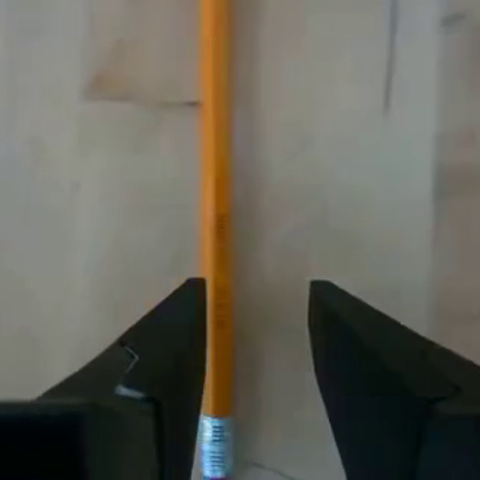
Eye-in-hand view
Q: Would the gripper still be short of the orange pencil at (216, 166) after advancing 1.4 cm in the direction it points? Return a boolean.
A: true
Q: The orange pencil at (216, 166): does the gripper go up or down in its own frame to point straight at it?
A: up
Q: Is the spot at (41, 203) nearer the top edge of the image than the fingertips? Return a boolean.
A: true
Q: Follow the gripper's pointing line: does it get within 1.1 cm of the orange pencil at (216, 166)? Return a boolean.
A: false
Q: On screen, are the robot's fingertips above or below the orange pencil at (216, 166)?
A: below
